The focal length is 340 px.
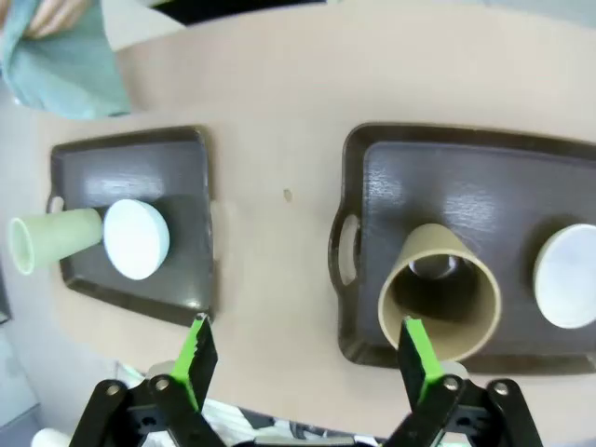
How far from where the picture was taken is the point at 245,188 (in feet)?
1.40

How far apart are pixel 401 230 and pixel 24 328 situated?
362.6cm

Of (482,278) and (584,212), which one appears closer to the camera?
(482,278)

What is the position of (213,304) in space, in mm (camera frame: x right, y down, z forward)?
(-126, 108, 479)

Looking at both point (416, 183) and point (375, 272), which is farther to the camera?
point (375, 272)

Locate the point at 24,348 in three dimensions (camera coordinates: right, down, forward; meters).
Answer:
(-2.906, 1.251, 2.562)

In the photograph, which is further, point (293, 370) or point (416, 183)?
point (293, 370)

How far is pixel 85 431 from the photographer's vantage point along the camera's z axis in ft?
0.23

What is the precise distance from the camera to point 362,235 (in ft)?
1.27

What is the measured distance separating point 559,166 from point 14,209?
10.004ft

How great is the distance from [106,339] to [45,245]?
289mm

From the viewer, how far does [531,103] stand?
0.30m

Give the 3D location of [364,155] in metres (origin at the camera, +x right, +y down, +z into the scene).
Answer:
(0.072, -0.083, 0.365)

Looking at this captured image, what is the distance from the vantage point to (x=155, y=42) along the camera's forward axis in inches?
16.79

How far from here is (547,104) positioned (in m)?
0.29

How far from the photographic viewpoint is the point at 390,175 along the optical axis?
0.36 m

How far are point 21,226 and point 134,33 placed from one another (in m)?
1.34

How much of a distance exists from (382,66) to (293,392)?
1.510 feet

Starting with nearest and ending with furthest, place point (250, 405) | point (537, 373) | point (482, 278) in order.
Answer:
point (482, 278) < point (537, 373) < point (250, 405)

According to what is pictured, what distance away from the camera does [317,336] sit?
0.44 metres

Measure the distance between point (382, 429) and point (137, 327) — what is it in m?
0.45

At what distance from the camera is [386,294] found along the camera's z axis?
0.24 m

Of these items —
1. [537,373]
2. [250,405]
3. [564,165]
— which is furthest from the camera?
[250,405]
